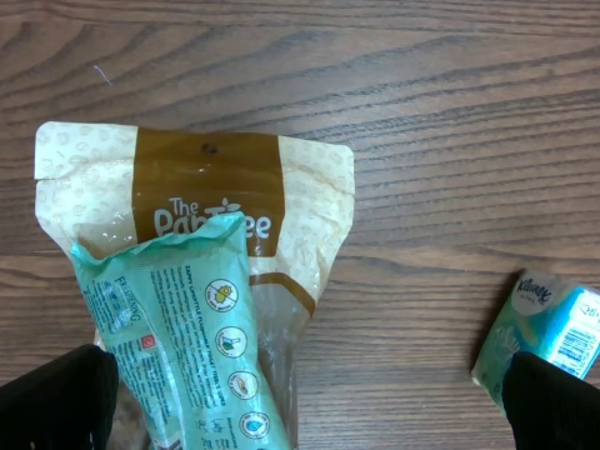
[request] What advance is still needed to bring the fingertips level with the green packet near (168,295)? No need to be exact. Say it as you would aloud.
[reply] sixty millimetres
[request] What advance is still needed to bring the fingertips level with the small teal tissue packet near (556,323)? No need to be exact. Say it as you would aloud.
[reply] eighty-four millimetres
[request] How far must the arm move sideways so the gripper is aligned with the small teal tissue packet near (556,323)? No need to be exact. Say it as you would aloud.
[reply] right one hundred twenty-two millimetres
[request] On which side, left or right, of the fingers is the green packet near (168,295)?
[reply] left
